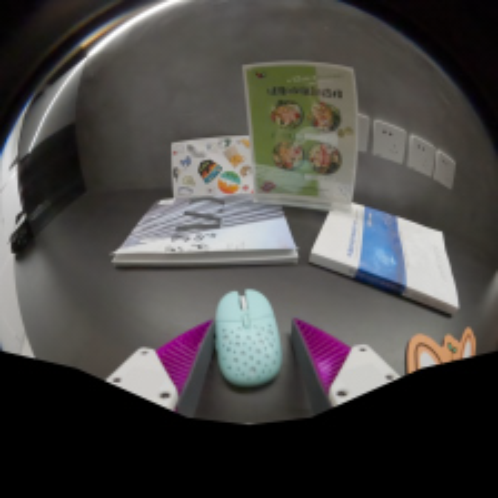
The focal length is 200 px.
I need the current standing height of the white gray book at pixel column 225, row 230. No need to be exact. 2 cm.
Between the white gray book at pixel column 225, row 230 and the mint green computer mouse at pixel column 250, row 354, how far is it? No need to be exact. 23 cm.
